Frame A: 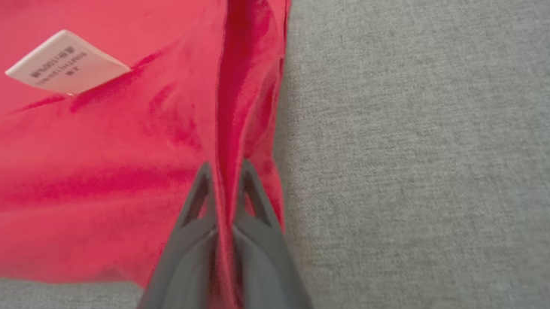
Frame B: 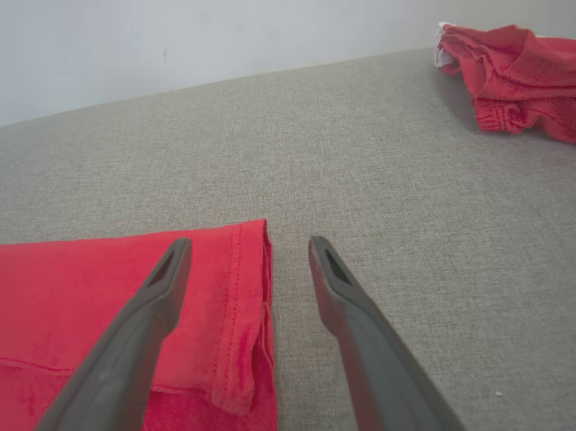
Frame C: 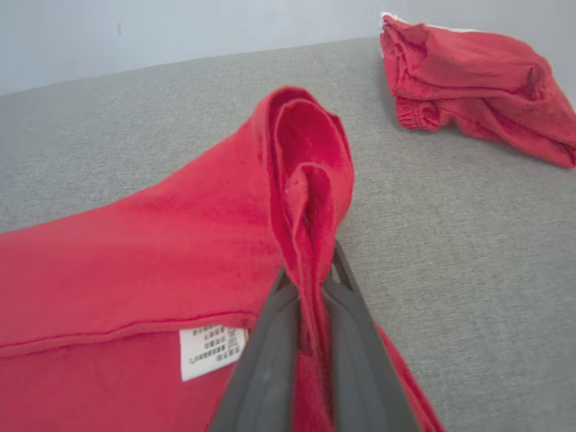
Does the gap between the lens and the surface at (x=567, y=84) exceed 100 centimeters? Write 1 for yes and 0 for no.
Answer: 0
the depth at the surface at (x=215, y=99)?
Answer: 27.9 centimeters
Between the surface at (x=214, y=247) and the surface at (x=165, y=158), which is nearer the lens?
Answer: The surface at (x=214, y=247)
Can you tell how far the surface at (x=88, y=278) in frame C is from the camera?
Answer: 17.2 centimeters
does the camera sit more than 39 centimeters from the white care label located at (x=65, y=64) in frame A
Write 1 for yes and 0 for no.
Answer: 0
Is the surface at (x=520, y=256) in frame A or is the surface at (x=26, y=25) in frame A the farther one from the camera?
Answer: The surface at (x=26, y=25) in frame A
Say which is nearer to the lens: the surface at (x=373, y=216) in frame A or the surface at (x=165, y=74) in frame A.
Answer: The surface at (x=373, y=216) in frame A
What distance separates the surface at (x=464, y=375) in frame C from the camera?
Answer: 12.0 centimeters
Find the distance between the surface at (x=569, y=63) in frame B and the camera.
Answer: 18.1 centimeters
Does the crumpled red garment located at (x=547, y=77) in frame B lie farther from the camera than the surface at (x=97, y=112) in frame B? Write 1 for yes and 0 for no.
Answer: 0
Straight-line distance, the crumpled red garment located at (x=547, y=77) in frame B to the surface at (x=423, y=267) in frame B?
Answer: 14.5 centimeters
